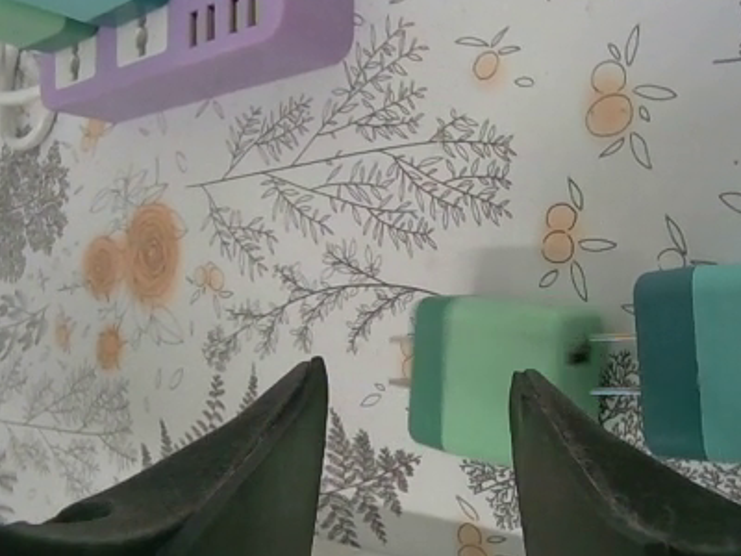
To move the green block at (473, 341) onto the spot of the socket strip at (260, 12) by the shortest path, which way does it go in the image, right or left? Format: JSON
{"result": "left"}
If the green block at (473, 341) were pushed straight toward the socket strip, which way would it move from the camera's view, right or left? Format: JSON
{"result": "left"}
